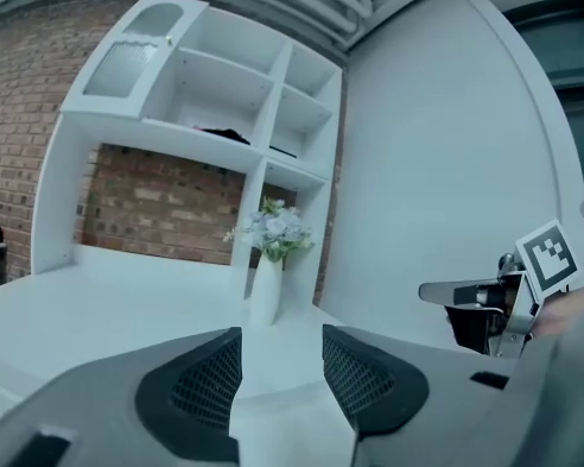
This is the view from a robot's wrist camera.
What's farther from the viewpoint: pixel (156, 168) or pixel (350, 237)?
pixel (350, 237)
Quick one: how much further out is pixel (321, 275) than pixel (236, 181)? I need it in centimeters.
26.3
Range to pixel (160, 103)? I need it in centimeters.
47.1
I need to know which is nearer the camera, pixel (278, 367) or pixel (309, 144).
pixel (278, 367)
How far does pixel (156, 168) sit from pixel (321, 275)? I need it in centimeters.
102.0
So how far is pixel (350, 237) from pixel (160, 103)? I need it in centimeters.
105.0
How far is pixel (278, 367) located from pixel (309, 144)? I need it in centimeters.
89.6
